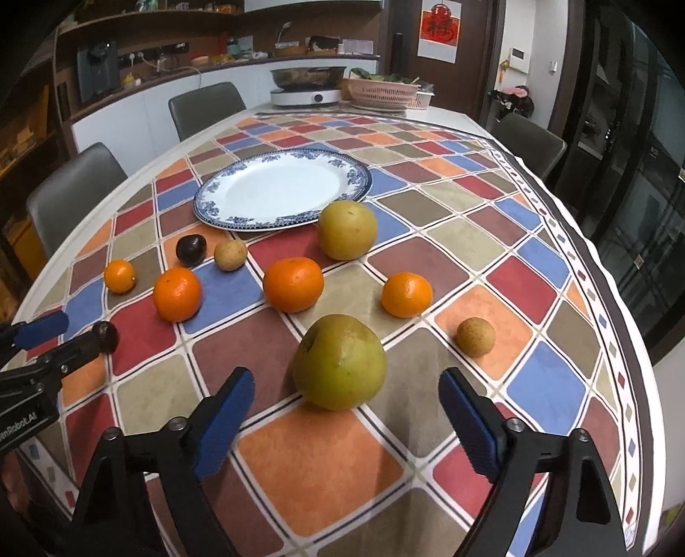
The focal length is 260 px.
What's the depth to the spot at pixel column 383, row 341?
6.8in
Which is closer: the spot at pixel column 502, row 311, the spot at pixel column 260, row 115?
the spot at pixel column 502, row 311
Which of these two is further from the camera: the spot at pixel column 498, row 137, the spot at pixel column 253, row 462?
the spot at pixel column 498, row 137
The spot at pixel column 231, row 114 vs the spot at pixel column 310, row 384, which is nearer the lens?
the spot at pixel column 310, row 384
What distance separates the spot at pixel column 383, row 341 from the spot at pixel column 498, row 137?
35.0in
